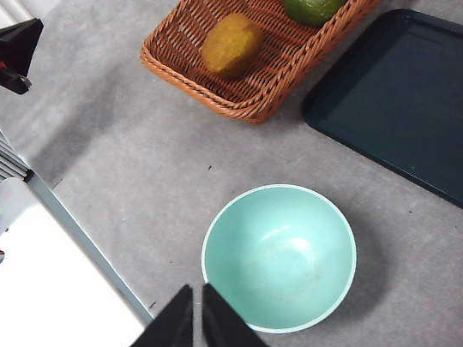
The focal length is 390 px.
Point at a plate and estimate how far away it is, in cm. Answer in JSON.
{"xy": [394, 95], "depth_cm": 37.8}
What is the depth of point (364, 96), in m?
0.390
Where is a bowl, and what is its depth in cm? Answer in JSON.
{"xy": [279, 257], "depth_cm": 35.8}
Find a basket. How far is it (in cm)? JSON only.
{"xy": [257, 61], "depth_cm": 45.4}
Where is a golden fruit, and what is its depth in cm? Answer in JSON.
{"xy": [232, 44], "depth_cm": 41.7}
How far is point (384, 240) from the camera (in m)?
0.331
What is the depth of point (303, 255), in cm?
35.1
